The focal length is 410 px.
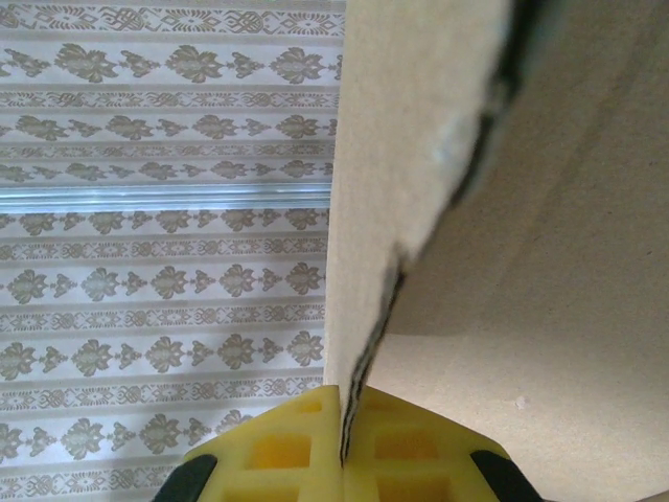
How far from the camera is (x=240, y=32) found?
486 millimetres

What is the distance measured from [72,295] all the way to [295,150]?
525mm

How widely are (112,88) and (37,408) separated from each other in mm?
590

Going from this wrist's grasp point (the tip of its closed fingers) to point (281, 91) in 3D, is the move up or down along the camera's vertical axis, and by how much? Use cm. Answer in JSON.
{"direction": "up", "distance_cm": 26.7}

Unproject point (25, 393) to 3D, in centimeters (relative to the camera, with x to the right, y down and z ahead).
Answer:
(-57.3, 26.3, 74.1)

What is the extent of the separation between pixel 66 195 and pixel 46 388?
37.6cm

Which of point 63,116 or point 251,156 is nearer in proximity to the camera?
point 63,116

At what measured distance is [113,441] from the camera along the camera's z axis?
0.730 m

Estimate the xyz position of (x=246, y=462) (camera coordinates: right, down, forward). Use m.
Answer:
(-0.014, 0.033, 0.063)

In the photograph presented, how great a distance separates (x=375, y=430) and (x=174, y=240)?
85.0 centimetres

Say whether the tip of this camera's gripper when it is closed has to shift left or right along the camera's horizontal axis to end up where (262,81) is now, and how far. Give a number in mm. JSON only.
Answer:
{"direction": "left", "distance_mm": 105}

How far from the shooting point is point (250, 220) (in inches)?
34.30

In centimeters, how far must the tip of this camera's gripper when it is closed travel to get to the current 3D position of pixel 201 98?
59.9

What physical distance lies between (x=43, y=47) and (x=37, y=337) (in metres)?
0.545

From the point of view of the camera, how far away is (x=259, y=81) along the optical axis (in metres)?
0.567

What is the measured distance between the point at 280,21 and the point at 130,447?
740 mm

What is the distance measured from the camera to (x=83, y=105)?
592 millimetres

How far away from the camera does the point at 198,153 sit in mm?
735

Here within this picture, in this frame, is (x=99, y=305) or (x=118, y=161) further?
(x=99, y=305)

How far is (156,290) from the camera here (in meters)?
0.815

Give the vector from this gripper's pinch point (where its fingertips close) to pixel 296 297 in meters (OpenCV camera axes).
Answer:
(-0.085, 0.060, 0.740)

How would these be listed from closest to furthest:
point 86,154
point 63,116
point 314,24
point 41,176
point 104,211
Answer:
point 314,24 < point 63,116 < point 86,154 < point 41,176 < point 104,211

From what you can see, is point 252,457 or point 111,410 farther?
point 111,410

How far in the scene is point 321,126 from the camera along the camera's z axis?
67.7 cm

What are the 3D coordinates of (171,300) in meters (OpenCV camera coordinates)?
(-0.330, 0.100, 0.811)

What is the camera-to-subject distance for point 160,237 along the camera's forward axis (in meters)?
0.845

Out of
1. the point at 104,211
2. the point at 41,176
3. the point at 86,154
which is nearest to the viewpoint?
the point at 86,154
